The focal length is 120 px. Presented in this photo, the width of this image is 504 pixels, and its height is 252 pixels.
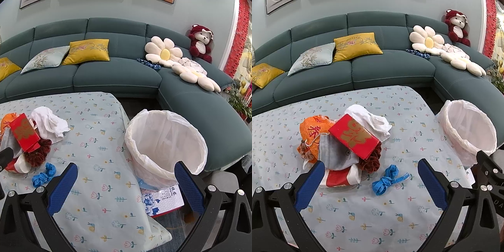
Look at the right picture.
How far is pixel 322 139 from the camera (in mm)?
222

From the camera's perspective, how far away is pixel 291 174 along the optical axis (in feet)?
0.79

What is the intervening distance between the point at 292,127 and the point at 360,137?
11.70 inches

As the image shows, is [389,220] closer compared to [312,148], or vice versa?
[389,220]

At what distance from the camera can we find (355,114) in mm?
308

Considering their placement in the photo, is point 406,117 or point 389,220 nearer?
point 389,220

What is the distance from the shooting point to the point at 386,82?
87.3 cm

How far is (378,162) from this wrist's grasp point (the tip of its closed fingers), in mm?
135

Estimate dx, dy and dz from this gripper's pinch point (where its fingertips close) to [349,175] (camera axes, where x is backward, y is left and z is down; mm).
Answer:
(-83, 47, 62)

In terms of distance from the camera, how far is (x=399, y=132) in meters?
0.34

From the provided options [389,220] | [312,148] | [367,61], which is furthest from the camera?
[367,61]

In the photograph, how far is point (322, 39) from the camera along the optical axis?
96.8 centimetres

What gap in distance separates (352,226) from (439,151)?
28.3 centimetres

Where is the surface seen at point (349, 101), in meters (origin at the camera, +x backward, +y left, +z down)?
(-0.436, 0.107, -0.091)

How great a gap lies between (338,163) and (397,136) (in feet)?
0.58

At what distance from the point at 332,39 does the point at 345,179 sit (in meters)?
1.39

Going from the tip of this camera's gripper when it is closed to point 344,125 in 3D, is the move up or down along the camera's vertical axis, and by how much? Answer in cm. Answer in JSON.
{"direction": "up", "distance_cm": 3.6}

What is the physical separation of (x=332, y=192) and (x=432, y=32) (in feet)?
5.80

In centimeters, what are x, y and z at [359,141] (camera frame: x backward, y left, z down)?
(-23.2, 3.6, 3.1)

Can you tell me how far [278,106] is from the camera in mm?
761

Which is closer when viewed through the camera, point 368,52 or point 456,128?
point 456,128

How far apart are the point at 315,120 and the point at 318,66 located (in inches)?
31.16

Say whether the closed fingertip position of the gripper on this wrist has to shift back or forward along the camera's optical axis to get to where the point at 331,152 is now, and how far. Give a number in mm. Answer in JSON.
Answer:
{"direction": "forward", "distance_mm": 94}

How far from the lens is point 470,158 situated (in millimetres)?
274

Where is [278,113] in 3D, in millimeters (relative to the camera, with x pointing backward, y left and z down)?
(-408, 460, -61)

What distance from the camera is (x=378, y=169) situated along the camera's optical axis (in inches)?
10.54

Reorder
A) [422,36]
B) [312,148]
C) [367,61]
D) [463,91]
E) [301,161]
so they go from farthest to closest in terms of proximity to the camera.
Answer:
[422,36]
[367,61]
[463,91]
[301,161]
[312,148]
